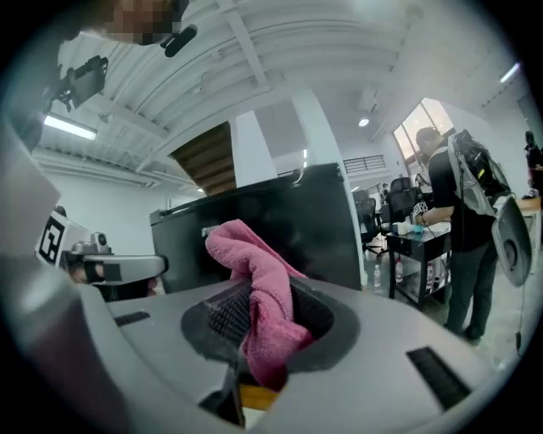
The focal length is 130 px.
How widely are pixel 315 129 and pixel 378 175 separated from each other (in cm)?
684.5

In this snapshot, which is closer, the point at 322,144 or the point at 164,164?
the point at 322,144

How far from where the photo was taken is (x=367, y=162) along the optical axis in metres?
5.373

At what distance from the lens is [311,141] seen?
1009 millimetres

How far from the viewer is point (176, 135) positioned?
150.3 cm

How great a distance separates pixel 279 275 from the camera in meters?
0.089

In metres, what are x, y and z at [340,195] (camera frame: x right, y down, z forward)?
(0.102, -0.027, 0.168)

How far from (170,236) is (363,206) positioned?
222.3cm

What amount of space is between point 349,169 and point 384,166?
2.013 m

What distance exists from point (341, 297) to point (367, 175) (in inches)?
302.93

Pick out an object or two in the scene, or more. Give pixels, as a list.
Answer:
- pink cloth (254, 279)

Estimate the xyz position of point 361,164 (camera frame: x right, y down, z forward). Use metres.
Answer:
(4.736, -2.595, 5.515)

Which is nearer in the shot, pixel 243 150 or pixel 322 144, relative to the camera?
pixel 322 144

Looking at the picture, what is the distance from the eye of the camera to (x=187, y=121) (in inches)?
56.79

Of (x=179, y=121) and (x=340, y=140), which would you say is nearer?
(x=179, y=121)

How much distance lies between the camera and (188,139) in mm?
1673

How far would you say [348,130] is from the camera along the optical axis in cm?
515.7

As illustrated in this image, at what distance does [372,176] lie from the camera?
5.412 metres
